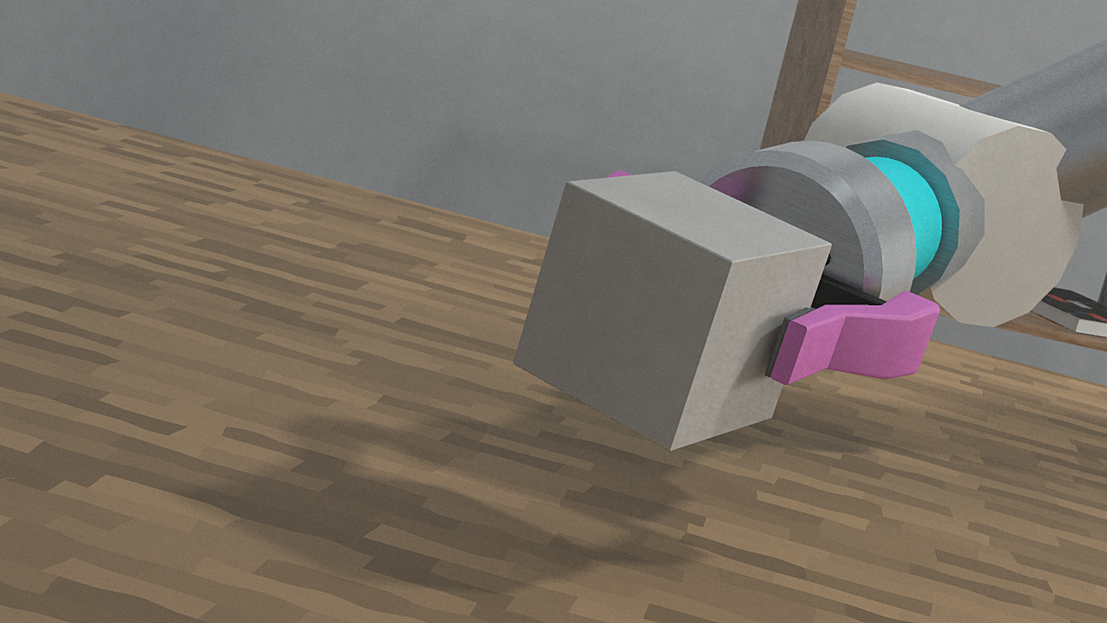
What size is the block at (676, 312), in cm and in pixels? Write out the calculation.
True size ≈ 7.1 cm
Opposite edges: (541, 265), (773, 346)
Size in pixels = √((773 - 541)² + (346 - 265)²) = 246 px
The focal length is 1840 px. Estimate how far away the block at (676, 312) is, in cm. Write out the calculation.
Distance = focal length · true size / size in pixels = 1840 · 7.1 / 246 = 53.1 cm
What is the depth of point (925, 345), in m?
0.57
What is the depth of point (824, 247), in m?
0.53
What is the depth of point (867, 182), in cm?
60.2
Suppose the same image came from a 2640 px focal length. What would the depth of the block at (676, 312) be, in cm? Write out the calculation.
Distance = focal length · true size / size in pixels = 2640 · 7.1 / 246 = 76.2 cm
